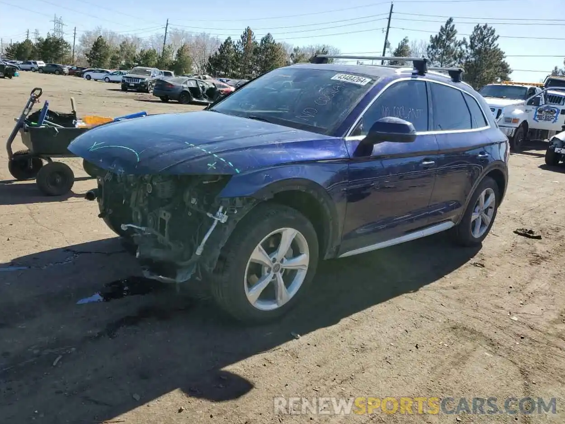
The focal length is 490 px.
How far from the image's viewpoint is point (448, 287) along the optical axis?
468cm

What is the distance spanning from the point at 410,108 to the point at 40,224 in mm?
4095

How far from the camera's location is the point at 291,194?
3616mm

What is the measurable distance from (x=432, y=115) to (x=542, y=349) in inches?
91.4

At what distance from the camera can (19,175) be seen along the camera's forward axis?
700 cm

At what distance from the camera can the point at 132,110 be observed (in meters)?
19.1

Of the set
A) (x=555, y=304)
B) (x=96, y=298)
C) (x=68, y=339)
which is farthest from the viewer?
(x=555, y=304)

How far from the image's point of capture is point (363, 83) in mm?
4251

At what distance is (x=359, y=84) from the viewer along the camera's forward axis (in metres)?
4.24

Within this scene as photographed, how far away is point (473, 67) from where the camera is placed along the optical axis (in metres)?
66.8

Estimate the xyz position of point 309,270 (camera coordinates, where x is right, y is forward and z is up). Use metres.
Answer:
(0.21, 3.76, -0.45)

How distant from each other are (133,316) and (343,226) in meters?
1.74

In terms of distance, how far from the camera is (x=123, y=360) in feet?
9.91

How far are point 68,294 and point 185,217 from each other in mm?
1251

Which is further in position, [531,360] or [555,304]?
[555,304]

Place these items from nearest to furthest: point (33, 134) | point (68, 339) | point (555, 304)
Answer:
1. point (68, 339)
2. point (555, 304)
3. point (33, 134)

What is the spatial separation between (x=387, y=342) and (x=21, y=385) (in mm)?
2398

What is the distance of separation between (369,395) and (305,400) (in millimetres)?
413

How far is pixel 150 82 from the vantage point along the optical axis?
36.7 meters

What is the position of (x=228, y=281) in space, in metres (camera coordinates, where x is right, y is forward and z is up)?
(-0.36, 3.25, -0.46)

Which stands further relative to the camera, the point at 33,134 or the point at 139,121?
the point at 33,134

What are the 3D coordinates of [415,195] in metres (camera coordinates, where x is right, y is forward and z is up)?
(1.23, 4.49, 0.15)

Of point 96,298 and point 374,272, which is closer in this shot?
point 96,298
